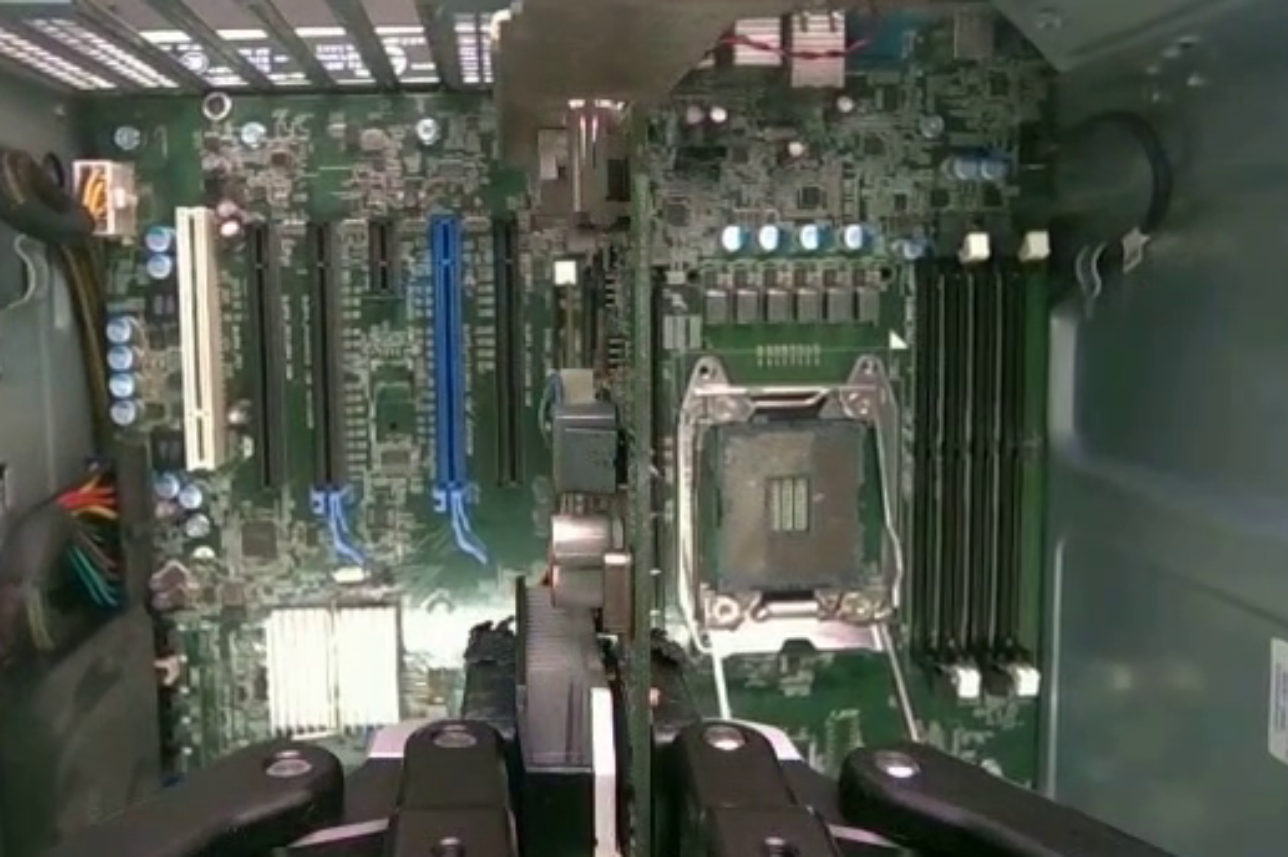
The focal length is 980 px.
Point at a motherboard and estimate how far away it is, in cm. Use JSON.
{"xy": [778, 372], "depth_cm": 33.6}
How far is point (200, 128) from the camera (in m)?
0.326
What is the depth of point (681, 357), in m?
0.334
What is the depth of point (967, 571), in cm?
34.1
